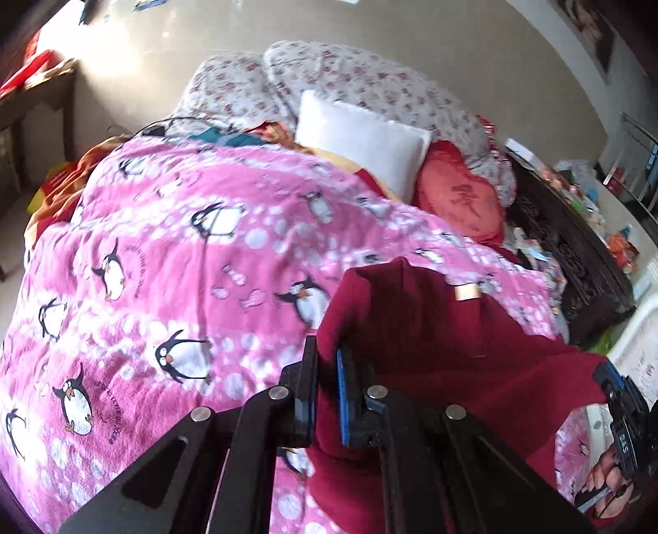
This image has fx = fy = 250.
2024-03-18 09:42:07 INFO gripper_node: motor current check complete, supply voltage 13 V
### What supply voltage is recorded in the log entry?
13 V

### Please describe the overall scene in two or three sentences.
A bed is covered with a pink blanket decorated with penguins, and several pillows lie toward its far end. In the foreground, black gripper jaws are positioned at a dark red garment. A hand is partly visible at the lower right, and a dark carved wooden piece holding assorted items stands along the right side.

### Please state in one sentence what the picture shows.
The picture shows black gripper jaws at a dark red garment above a bed with a pink patterned blanket and several pillows.

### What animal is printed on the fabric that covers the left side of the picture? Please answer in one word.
Penguin

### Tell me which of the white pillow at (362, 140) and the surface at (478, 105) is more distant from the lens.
surface at (478, 105)

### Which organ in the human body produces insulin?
The pancreas

